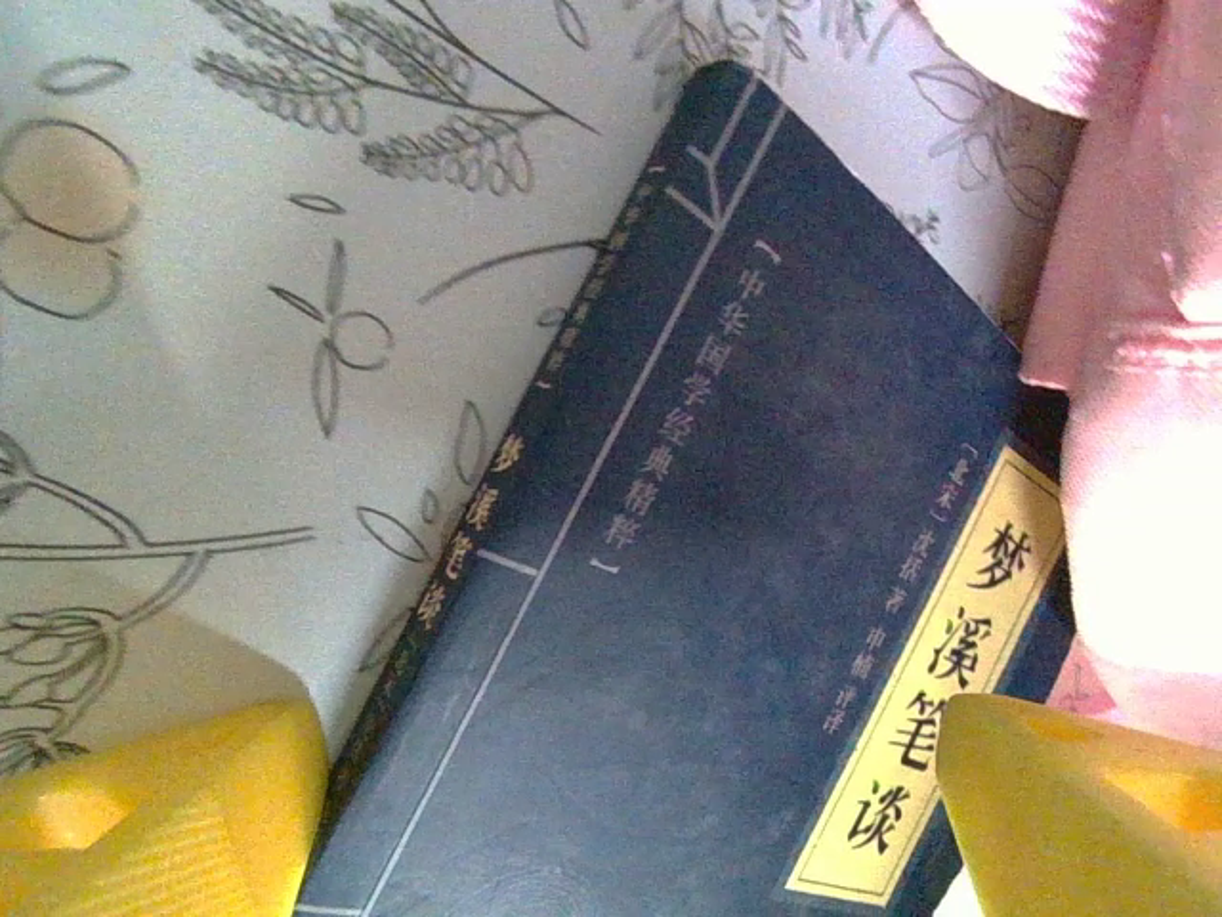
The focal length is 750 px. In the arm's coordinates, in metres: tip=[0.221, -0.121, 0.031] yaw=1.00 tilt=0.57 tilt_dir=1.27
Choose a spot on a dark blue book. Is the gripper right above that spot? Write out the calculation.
Dark blue book: pixel (726, 574)
Going straight down, the gripper lands at: (588, 688)
Offset right in the image ~ 0.023 m
Offset up in the image ~ 0.012 m
Image right, in the arm's axes = (cos(yaw), sin(yaw)) = (cos(1.00), sin(1.00)) = (0.540, 0.841)
Image up, in the arm's axes = (-sin(yaw), cos(yaw)) = (-0.841, 0.540)
Move = offset right * image right + offset up * image up = 0.023 * (0.540, 0.841) + 0.012 * (-0.841, 0.540) = (0.002, 0.026) m
New position = tip + move = (0.221, -0.121) + (0.002, 0.026) = (0.223, -0.095) m
Distance to move = sqrt(0.002**2 + 0.026**2) = 0.026 m
Lined up (within 0.02 m)? 0.026 >= 0.02, so no
